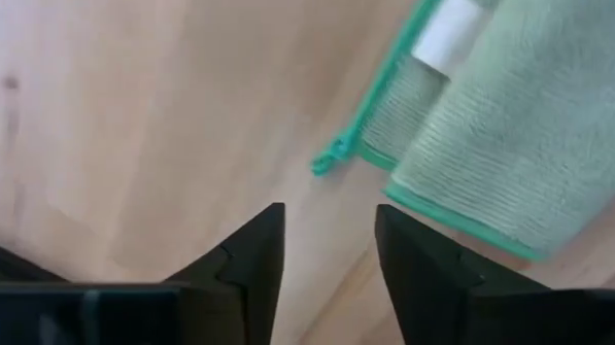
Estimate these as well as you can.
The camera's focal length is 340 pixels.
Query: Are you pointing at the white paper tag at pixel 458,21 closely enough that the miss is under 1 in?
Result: no
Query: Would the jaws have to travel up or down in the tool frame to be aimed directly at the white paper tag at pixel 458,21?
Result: Shift up.
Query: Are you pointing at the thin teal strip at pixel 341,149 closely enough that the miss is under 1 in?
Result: yes
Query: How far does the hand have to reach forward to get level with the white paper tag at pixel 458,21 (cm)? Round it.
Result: 3 cm along the approach axis.
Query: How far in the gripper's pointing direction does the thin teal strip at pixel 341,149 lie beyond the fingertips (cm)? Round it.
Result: That'd be 4 cm.
